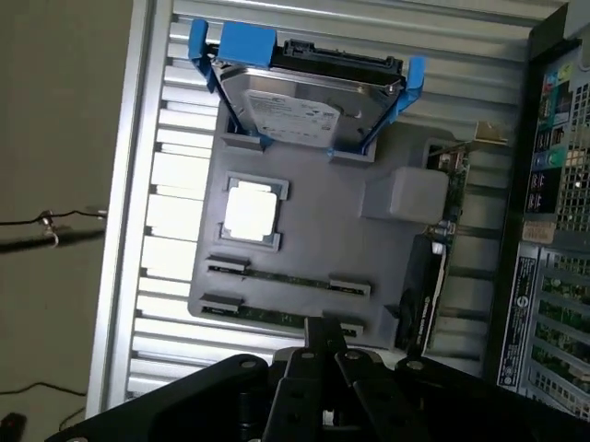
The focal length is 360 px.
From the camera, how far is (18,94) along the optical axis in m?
1.18

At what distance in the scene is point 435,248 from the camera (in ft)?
0.87

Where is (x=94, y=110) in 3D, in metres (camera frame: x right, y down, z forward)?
(-0.647, -0.371, 1.165)

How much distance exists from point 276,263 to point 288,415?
25.9 cm

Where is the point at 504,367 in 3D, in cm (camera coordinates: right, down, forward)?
(19.2, 13.0, 32.7)

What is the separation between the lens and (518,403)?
84 millimetres

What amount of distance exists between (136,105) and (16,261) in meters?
1.18

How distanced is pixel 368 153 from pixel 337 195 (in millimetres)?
53

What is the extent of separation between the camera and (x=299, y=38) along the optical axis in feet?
1.10

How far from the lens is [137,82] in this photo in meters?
0.34

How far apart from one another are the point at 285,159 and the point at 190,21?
0.522ft

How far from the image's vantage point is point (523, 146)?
321mm

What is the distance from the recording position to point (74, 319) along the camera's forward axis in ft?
3.89

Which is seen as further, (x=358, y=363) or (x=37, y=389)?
(x=37, y=389)

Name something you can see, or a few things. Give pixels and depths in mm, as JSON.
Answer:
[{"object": "processor", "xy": [251, 212], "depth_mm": 319}, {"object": "hard drive", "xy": [313, 105], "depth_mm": 216}, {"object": "ram", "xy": [283, 278], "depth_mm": 327}]

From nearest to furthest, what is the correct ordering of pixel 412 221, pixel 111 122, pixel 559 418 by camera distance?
1. pixel 559 418
2. pixel 412 221
3. pixel 111 122

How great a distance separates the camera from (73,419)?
1.20 metres

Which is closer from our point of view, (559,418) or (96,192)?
(559,418)
